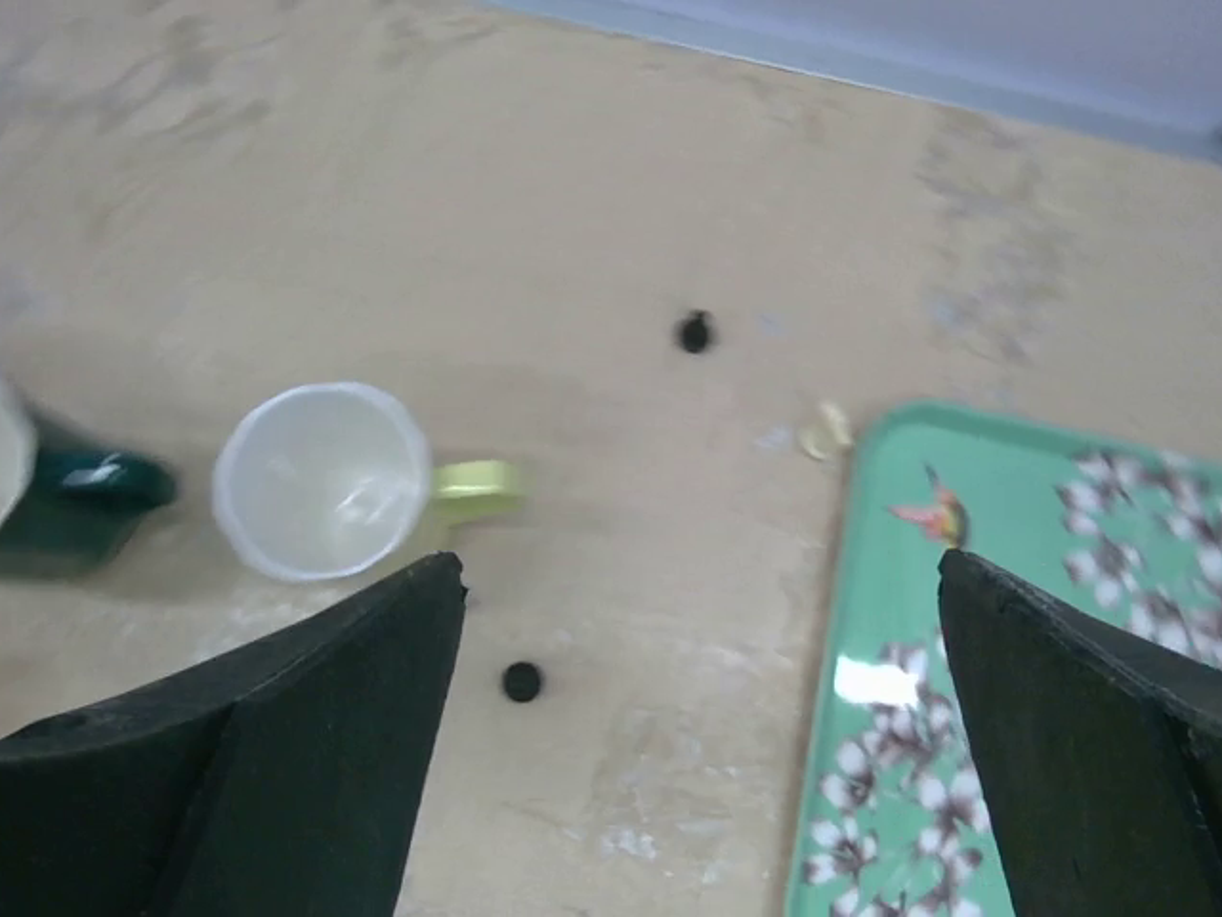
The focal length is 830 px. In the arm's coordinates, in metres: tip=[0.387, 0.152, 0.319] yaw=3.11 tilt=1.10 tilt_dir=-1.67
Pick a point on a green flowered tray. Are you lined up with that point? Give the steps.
Green flowered tray: at (1175, 543)
Going straight down, the gripper lands at: (617, 681)
Offset right in the image ≈ 0.330 m
Offset up in the image ≈ 0.081 m
Image right, in the arm's axes = (cos(yaw), sin(yaw)) = (cos(3.11), sin(3.11)) = (-1.000, 0.032)
Image up, in the arm's axes = (-sin(yaw), cos(yaw)) = (-0.032, -1.000)
Move = offset right × image right + offset up × image up = 0.330 × (-1.000, 0.032) + 0.081 × (-0.032, -1.000) = (-0.333, -0.070) m
New position = tip + move = (0.387, 0.152) + (-0.333, -0.070) = (0.054, 0.082) m
Length of the move = √((-0.333)² + (-0.070)²) = 0.340 m
Lined up (within 0.02 m)? 0.340 ≥ 0.02, so no
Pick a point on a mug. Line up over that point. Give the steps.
Mug: at (12, 501)
Going straight down, the gripper lands at: (617, 681)
Offset right in the image ≈ -0.210 m
Offset up in the image ≈ 0.049 m
Image right, in the arm's axes = (cos(yaw), sin(yaw)) = (cos(3.11), sin(3.11)) = (-1.000, 0.032)
Image up, in the arm's axes = (-sin(yaw), cos(yaw)) = (-0.032, -1.000)
Move = offset right × image right + offset up × image up = -0.210 × (-1.000, 0.032) + 0.049 × (-0.032, -1.000) = (0.208, -0.056) m
New position = tip + move = (0.387, 0.152) + (0.208, -0.056) = (0.595, 0.096) m
Length of the move = √(0.208² + (-0.056)²) = 0.215 m
Already lined up (within 0.02 m)? 0.215 ≥ 0.02, so no
